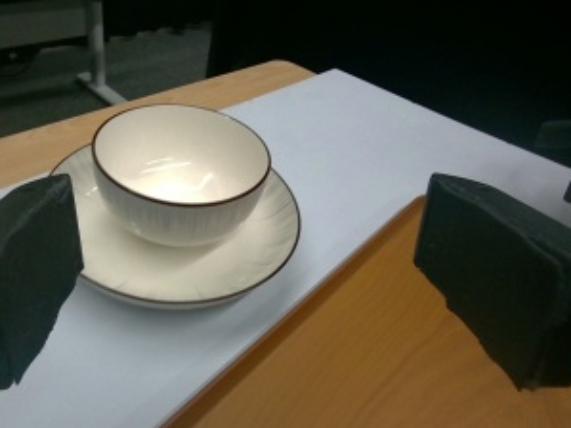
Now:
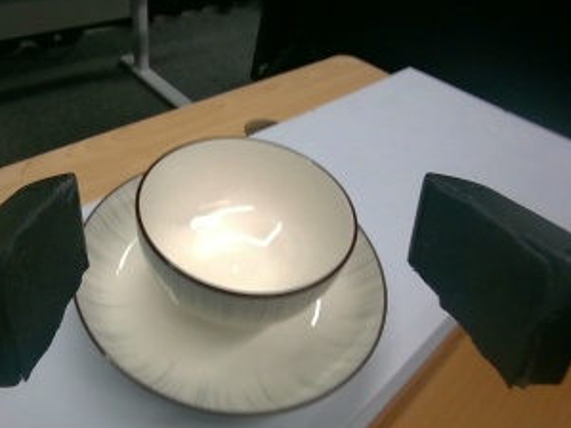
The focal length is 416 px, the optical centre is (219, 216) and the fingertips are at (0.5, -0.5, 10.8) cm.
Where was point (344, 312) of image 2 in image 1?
[267, 243]
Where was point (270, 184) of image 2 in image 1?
[204, 140]
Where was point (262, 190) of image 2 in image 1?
[198, 147]
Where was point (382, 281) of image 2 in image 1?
[297, 215]
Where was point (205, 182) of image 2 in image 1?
[152, 140]
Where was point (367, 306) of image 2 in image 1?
[285, 235]
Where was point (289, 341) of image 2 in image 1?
[222, 264]
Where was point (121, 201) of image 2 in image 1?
[79, 162]
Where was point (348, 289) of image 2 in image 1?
[270, 227]
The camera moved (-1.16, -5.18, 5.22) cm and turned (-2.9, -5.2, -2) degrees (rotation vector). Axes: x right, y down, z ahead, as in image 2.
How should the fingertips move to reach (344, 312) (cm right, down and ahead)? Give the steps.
Match in image 1: (267, 243)
Lens distortion: small
With the camera's turn undone = (267, 243) rotated by (2.9, 5.2, 2) degrees = (305, 224)
Parallax in y = 224 - 312 = -88 px
Pixels from centre = 224 - 216 = 8 px
Depth = (focal length * move down - pixels from centre * move ahead) / parallax = (416 * (-5.18) - 8 * 5.22) / (-88) = (-2154.88 - 41.76) / (-88) = -2196.64 / (-88) = 25.0 cm
Right of the camera = (x - centre x) * depth / focal length = (344 - 219) * 25.0 / 416 = 7.5 cm
Down from the camera = (y - centre y) * depth / focal length = (312 - 216) * 25.0 / 416 = 5.8 cm
Offset = (right, down, depth) - fingertips = (7.5, 5.8, 25.0) - (0.5, -0.5, 10.8) = (7.0, 6.3, 14.2) cm
If I closed now, would that point be between the fingertips? no
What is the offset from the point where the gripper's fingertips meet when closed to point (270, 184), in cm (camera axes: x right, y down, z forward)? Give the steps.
Match in image 1: (204, 140)
Lens distortion: small
With the camera's turn undone = (204, 140) rotated by (2.9, 5.2, 2) degrees = (245, 118)
Parallax in y = 118 - 184 = -66 px
Pixels from centre = 118 - 216 = -98 px
Depth = (focal length * move down - pixels from centre * move ahead) / parallax = (416 * (-5.18) - (-98) * 5.22) / (-66) = (-2154.88 - (-511.56)) / (-66) = -1643.32 / (-66) = 24.9 cm
Right of the camera = (x - centre x) * depth / focal length = (270 - 219) * 24.9 / 416 = 3.1 cm
Down from the camera = (y - centre y) * depth / focal length = (184 - 216) * 24.9 / 416 = -1.9 cm
Offset = (right, down, depth) - fingertips = (3.1, -1.9, 24.9) - (0.5, -0.5, 10.8) = (2.6, -1.4, 14.1) cm
If I closed now, would that point be between the fingertips? no
